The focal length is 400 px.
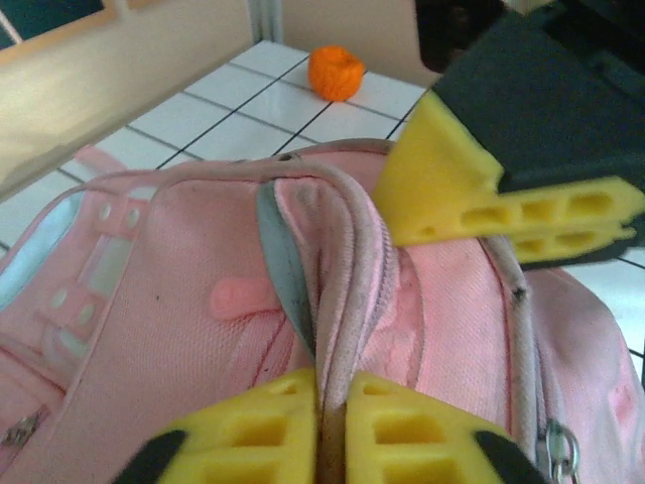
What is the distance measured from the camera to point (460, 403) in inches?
3.64

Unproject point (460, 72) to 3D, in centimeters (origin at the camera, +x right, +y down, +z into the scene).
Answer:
(3.5, -4.4, 10.0)

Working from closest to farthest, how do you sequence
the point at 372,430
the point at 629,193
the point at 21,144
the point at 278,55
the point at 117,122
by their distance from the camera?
the point at 372,430
the point at 629,193
the point at 21,144
the point at 117,122
the point at 278,55

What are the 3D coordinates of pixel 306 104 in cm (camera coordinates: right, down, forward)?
(-1.9, -19.1, 54.5)

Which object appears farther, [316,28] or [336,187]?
[316,28]

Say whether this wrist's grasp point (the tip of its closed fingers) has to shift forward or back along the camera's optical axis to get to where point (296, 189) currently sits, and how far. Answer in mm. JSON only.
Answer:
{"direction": "forward", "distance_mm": 25}

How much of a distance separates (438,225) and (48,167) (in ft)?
1.666

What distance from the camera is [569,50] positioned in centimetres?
9.4

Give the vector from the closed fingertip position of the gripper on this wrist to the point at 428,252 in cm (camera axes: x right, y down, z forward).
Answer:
(2.8, -3.2, 1.5)

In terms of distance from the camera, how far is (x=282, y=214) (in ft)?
0.389

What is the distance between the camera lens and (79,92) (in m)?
0.475

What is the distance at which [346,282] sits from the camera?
0.086m

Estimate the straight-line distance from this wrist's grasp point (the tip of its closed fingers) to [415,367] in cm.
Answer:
2.2

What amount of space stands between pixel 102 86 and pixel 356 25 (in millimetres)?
382

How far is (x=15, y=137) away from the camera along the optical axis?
0.434m

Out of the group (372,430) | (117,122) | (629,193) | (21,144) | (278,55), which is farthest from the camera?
(278,55)

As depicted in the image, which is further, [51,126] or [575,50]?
[51,126]

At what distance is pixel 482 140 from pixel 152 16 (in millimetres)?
575

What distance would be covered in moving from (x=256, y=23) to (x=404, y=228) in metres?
0.707

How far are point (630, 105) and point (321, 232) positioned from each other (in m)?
0.073

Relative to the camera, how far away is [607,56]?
9.2 centimetres

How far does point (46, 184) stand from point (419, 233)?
47.1 cm

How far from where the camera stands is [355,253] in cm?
8.9

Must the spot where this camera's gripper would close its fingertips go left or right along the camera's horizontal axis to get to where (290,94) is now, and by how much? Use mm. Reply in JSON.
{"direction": "left", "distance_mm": 44}

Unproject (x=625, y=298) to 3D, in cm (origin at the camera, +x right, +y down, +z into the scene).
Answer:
(26.9, 4.8, 34.9)

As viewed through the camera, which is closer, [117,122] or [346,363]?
[346,363]

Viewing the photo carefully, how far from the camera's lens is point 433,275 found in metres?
0.106
